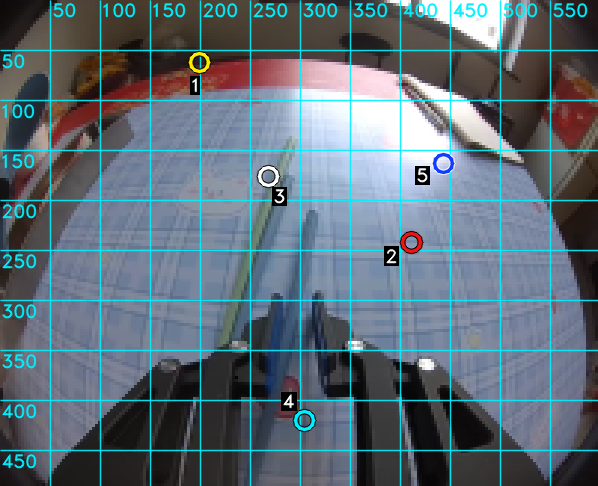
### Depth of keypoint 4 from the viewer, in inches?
3.8

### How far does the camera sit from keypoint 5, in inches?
8.2

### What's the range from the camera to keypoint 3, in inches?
7.2

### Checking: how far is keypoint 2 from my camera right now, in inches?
6.0

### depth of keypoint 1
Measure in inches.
32.0

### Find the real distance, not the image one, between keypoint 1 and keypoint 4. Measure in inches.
53.4

